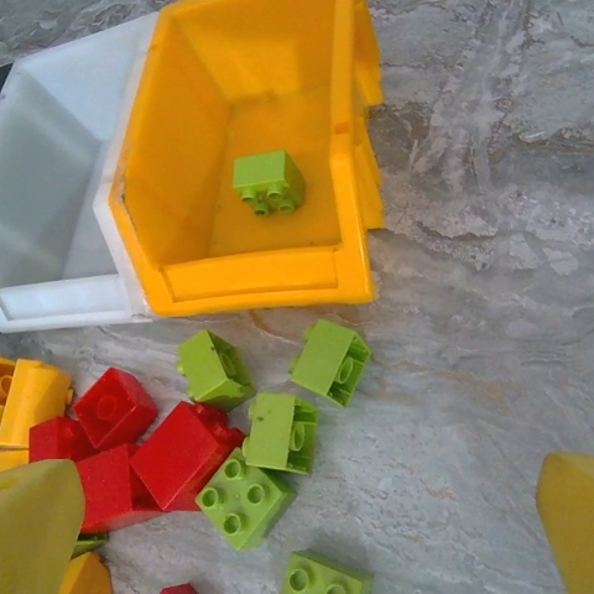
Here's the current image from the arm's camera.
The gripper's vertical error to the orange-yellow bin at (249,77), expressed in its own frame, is 6.8 cm up.
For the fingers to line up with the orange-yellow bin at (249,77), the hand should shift 3.7 cm to the left.
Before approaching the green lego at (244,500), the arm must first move 2.7 cm to the left and 10.0 cm down.
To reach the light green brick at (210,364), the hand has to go left.
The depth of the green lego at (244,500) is 21.3 cm.
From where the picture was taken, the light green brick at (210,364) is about 23.3 cm away.
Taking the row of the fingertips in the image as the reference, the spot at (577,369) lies above it.
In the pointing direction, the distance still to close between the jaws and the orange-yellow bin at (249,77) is 28.1 cm.
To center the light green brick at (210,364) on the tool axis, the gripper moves 4.6 cm to the left and 5.7 cm down.
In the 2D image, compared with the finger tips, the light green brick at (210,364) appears higher.
